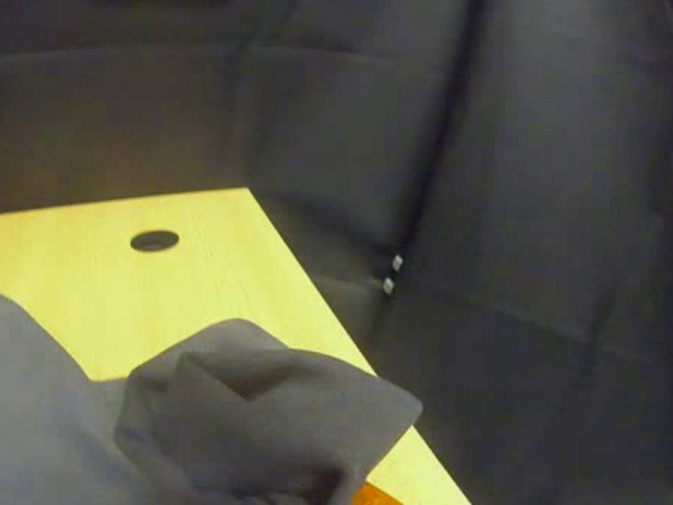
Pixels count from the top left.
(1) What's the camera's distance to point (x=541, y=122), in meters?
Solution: 0.499 m.
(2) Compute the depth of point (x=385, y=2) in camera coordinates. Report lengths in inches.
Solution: 20.9 in.
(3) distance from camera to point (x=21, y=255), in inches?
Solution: 17.3 in.
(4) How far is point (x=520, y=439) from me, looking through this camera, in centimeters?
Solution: 55.2 cm.
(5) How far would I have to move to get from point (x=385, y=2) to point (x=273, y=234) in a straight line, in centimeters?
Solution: 35.7 cm.
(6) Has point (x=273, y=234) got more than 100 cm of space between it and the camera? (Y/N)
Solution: N.
